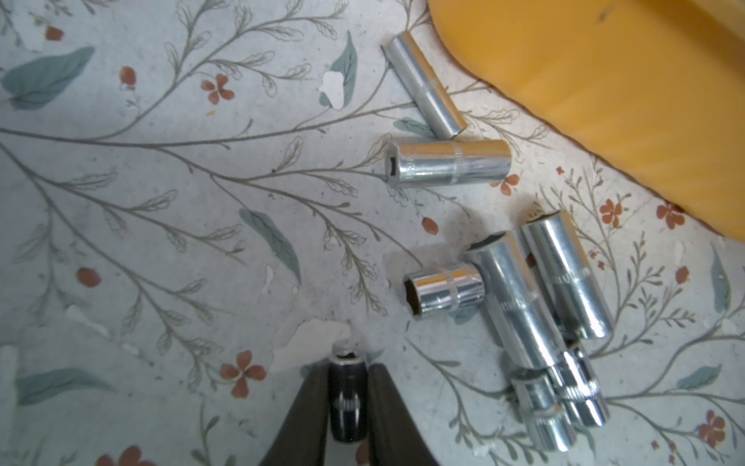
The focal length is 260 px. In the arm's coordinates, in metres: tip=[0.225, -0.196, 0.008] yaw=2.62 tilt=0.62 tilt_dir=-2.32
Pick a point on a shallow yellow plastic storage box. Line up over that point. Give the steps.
Shallow yellow plastic storage box: pixel (629, 72)
Going straight down, the gripper lands at: (354, 377)
Error right in the picture ≈ 0.085 m
Error up in the picture ≈ 0.096 m
Picture right, in the arm's axes = (cos(yaw), sin(yaw)) = (cos(2.62), sin(2.62)) = (-0.867, 0.498)
Picture up, in the arm's axes = (-sin(yaw), cos(yaw)) = (-0.498, -0.867)
Move = error right × picture right + error up × picture up = 0.085 × (-0.867, 0.498) + 0.096 × (-0.498, -0.867) = (-0.122, -0.041) m
New position = tip + move = (0.225, -0.196) + (-0.122, -0.041) = (0.103, -0.237) m
Length of the move = √((-0.122)² + (-0.041)²) = 0.129 m
Lined up before moving (within 0.02 m)? 0.129 ≥ 0.02, so no
